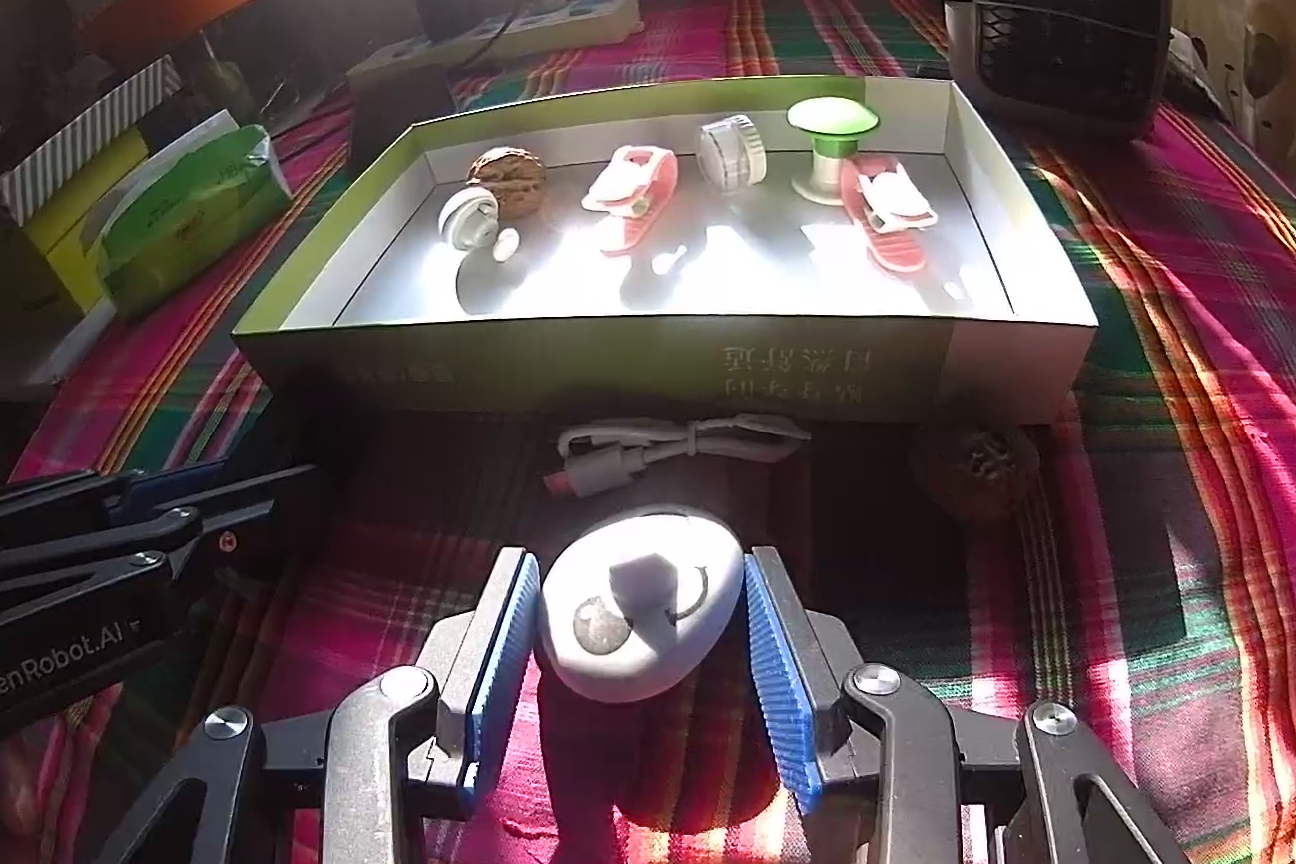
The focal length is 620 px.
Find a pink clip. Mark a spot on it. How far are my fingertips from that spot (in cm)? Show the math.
Where the fingertips would meet: at (636, 579), depth: about 12.9 cm
Pink clip: at (638, 180), depth: about 20.1 cm
Ahead = object depth - fingertip depth = 20.1 - 12.9 = 7.2 cm
Right of the fingertips: about 0.1 cm
Down from the fingertips: about -11.5 cm
Total distance = sqrt(ahead^2 + right^2 + down^2) = sqrt(7.2^2 + 0.1^2 + (-11.5)^2) = 13.6 cm
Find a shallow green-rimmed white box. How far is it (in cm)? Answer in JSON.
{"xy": [377, 288], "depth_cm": 22.8}
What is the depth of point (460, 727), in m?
0.07
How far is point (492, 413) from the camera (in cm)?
17.3
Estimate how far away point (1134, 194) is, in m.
0.19
